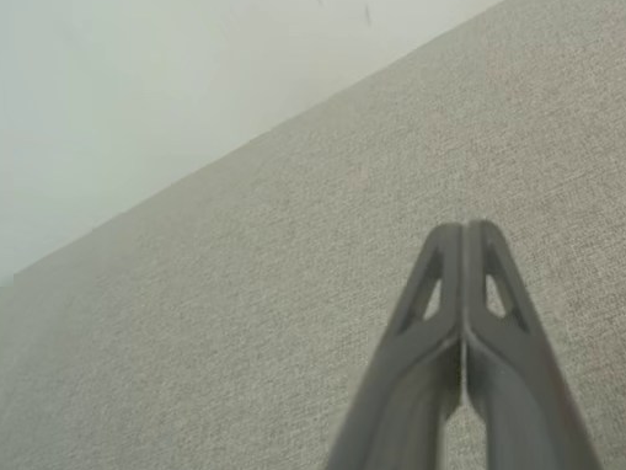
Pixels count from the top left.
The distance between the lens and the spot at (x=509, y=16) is 37.2 centimeters.
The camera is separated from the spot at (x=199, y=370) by 27.4 centimeters.
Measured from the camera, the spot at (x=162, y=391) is 28.0 centimeters away.
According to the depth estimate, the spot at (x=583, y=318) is 17.1 centimeters from the camera.
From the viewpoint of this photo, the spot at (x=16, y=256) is 87.0 centimeters away.
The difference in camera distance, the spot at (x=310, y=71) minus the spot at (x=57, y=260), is 13.8 centimeters.
